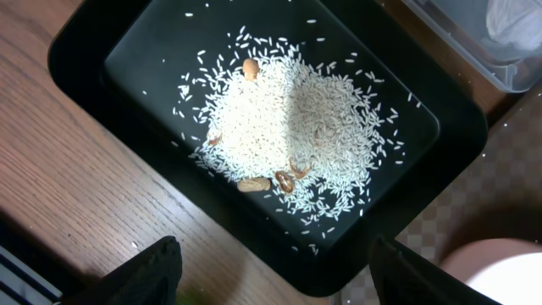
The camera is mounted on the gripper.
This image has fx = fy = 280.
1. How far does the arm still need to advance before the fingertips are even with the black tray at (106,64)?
I'd say 16.0 centimeters.
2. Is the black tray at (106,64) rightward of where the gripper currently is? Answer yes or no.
No
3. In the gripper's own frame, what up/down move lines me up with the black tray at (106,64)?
The gripper should go 3.9 centimeters up.
